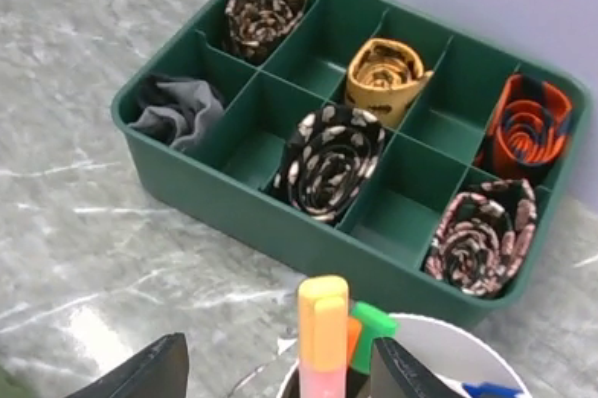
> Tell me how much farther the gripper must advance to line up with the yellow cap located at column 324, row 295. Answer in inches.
3.5 inches
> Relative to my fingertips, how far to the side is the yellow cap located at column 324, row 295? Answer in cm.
right 1.7 centimetres
